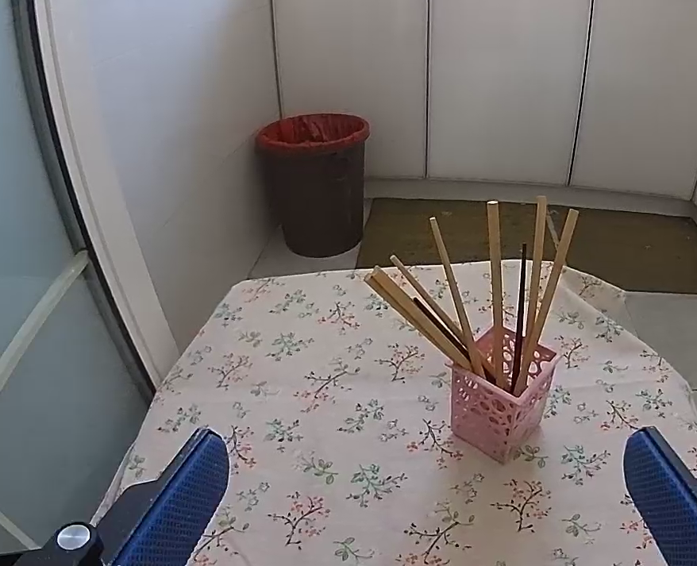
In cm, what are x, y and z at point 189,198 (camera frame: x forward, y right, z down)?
(87.0, -29.9, -15.5)

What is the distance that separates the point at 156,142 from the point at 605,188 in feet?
3.832

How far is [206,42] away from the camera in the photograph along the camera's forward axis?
84.7 cm

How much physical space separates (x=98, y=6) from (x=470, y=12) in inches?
34.18

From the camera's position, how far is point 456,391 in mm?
427

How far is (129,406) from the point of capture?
542 millimetres

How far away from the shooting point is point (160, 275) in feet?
2.598

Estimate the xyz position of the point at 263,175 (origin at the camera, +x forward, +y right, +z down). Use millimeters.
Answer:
(1241, -224, -276)

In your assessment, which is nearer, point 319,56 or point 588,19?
point 588,19

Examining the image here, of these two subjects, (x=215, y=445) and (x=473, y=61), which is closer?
(x=215, y=445)

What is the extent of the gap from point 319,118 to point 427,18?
1.231ft

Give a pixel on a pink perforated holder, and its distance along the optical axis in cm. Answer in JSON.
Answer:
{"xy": [502, 400], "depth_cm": 37.7}

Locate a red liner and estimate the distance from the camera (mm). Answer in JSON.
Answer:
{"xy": [315, 131], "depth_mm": 1231}

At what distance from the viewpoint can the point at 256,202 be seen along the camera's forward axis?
1201mm

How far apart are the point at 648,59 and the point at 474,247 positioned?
696 mm

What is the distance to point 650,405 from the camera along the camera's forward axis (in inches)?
17.85

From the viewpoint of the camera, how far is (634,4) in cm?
92.0

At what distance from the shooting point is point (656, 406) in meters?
0.450

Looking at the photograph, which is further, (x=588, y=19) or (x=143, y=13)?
(x=588, y=19)
